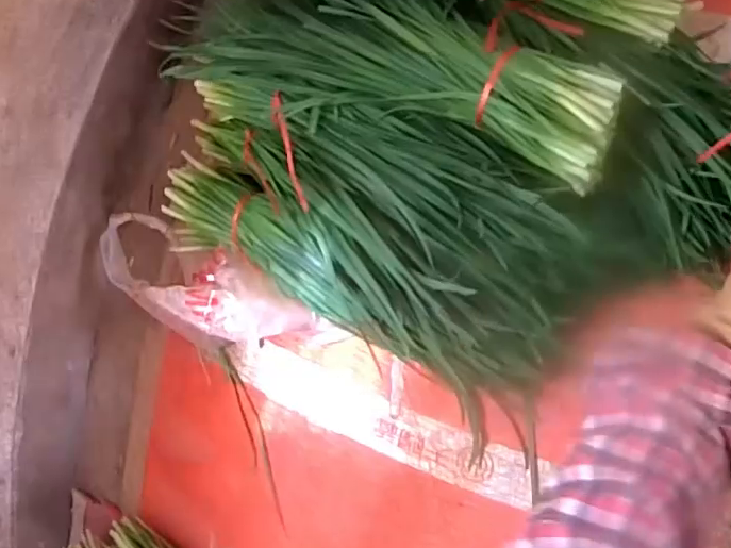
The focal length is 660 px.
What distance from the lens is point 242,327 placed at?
756 millimetres

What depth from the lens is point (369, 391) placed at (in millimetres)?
779

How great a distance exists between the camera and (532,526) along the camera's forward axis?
0.326 meters

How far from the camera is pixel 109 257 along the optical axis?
0.869 m

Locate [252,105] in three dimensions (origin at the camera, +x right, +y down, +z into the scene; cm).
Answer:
(-13.3, -17.6, 71.2)

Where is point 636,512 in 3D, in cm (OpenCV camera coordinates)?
(13.2, 13.3, 31.5)

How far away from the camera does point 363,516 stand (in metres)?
0.760

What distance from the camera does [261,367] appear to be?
84.2 centimetres

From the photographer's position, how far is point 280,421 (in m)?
0.823

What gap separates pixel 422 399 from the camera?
2.438 feet

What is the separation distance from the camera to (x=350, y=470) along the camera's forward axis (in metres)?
0.769
